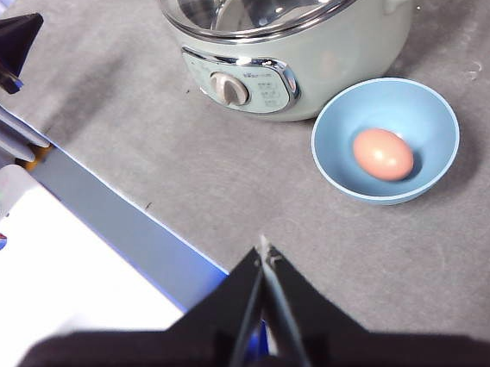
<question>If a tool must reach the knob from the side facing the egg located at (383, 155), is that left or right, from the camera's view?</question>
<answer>right</answer>
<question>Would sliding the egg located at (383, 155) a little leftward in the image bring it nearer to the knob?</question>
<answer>yes</answer>
